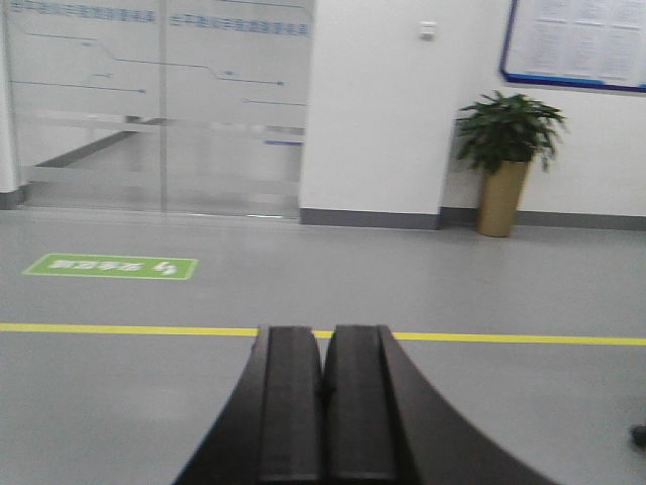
> Where along the depth axis is the spot at pixel column 637, row 20, counting from the camera? Use a full sentence.
By my estimate, the spot at pixel column 637, row 20 is 3.32 meters from the camera.
> Is the sign @ column 112, row 267 at a shallower depth than the board @ column 575, row 44?
yes
> Please tell me the depth of the spot at pixel column 574, row 417 as seen from the camera. Use a full sentence.
Along the camera's viewing axis, the spot at pixel column 574, row 417 is 1.60 meters out.
> Distance of the board @ column 575, row 44 relative to the sign @ column 112, row 267? Use a full sentence.
The straight-line distance between the sign @ column 112, row 267 and the board @ column 575, row 44 is 3.18 meters.
